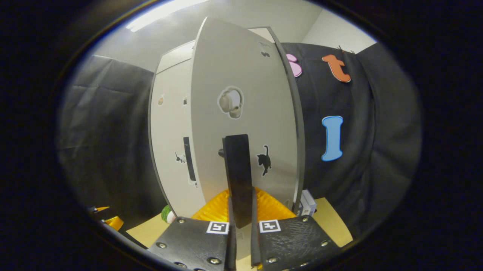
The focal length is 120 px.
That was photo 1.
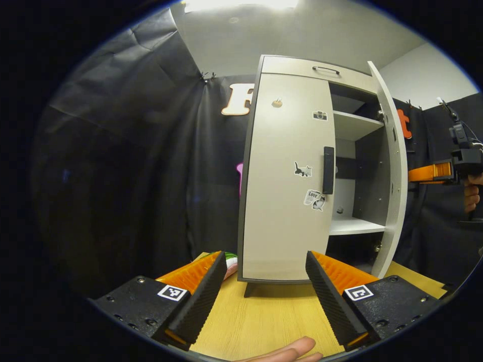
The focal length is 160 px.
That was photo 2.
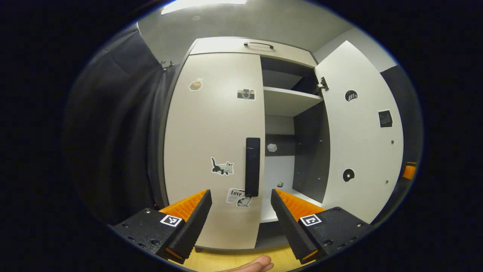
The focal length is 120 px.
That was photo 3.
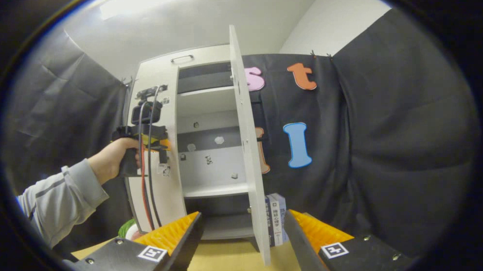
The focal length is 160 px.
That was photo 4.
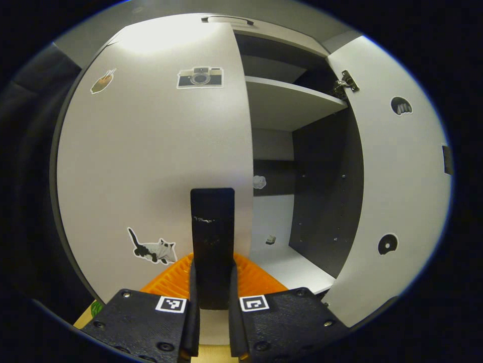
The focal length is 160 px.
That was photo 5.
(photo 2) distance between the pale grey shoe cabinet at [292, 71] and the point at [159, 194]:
790 mm
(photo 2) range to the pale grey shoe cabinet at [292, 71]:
433 mm
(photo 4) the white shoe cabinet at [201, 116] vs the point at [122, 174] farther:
the white shoe cabinet at [201, 116]
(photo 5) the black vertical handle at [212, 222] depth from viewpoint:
107 mm
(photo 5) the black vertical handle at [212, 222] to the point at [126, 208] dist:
93 mm
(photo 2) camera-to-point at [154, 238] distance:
614 mm
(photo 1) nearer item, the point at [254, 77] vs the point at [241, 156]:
the point at [241, 156]
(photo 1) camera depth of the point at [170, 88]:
141 mm
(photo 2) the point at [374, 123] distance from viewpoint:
419 mm
